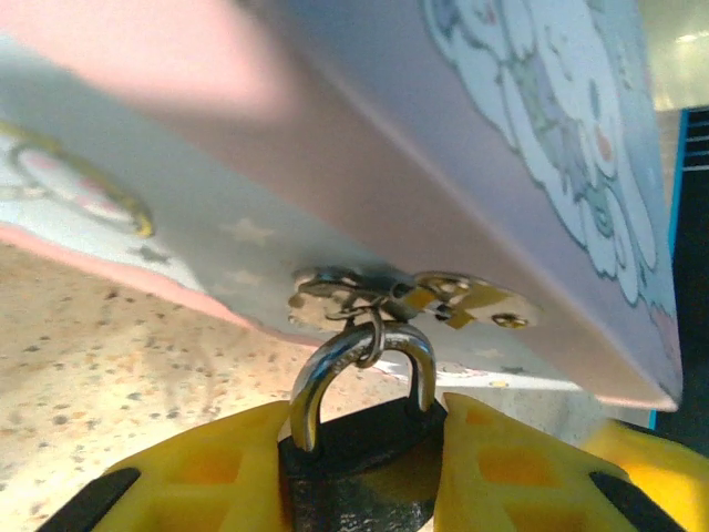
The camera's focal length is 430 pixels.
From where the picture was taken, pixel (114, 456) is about 11.2 cm away.
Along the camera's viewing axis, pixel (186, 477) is 6.5 cm out.
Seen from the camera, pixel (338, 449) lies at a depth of 7.3 cm.
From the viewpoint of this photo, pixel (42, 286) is 9.9 cm away.
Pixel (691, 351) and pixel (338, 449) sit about 61.8 cm from each other.
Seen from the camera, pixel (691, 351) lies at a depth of 52.3 cm.
